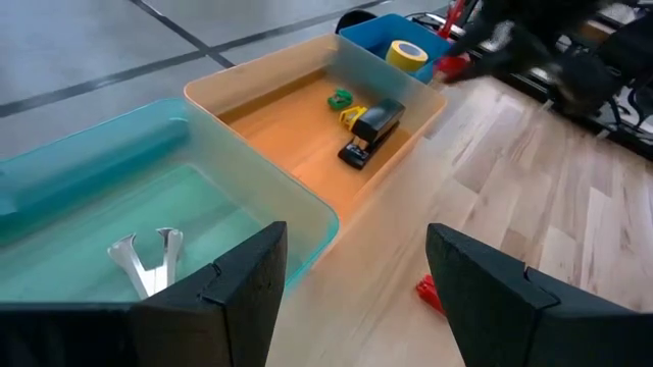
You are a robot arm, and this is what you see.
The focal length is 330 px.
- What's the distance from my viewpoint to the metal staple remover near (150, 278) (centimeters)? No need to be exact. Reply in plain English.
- It's 23cm away.
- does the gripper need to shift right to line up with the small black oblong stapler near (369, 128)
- yep
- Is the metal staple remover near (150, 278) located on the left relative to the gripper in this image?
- yep
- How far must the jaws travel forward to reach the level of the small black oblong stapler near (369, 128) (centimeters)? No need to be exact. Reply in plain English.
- The small black oblong stapler near (369, 128): 26cm.
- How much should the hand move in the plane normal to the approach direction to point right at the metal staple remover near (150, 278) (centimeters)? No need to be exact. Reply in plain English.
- The gripper should go 14cm to the left and 9cm down.
